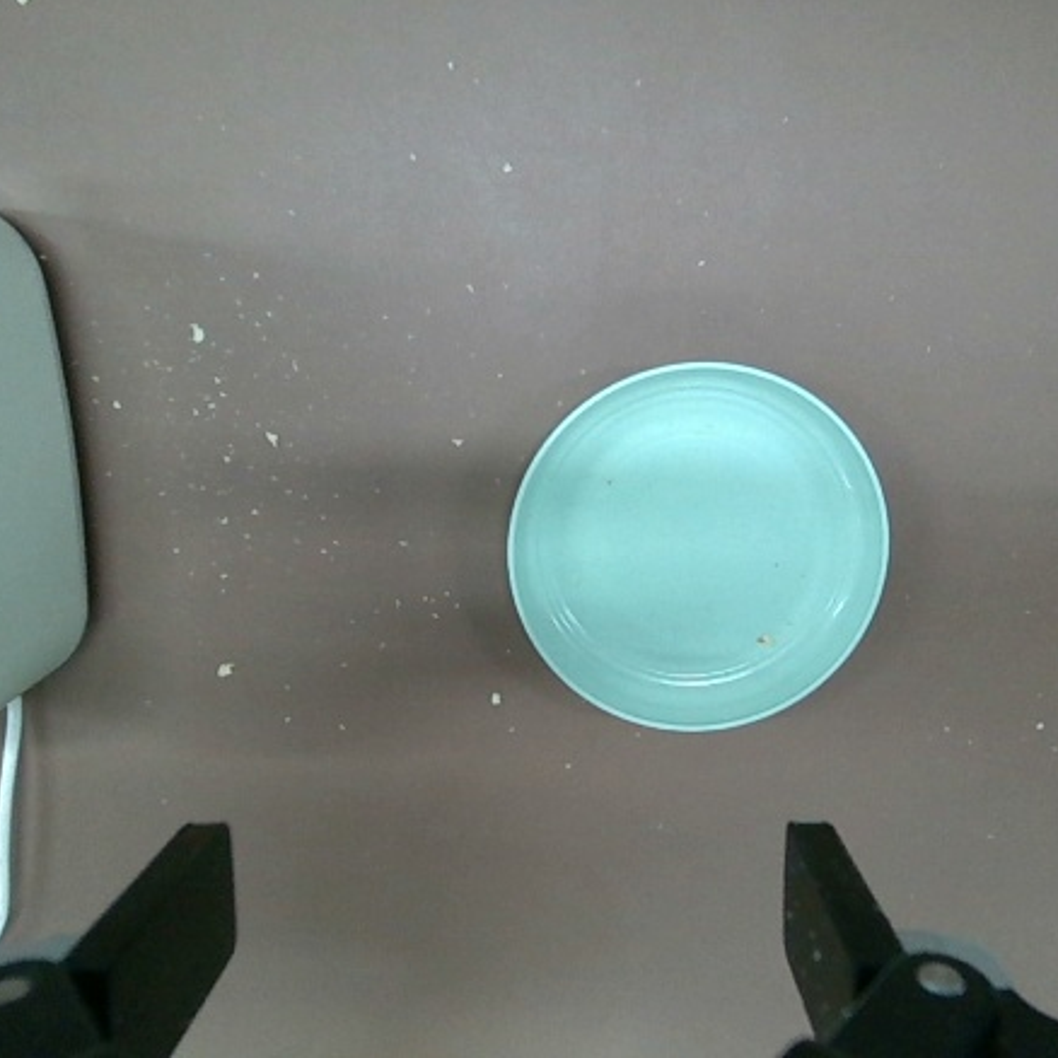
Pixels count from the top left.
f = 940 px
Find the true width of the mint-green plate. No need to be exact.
0.20 m
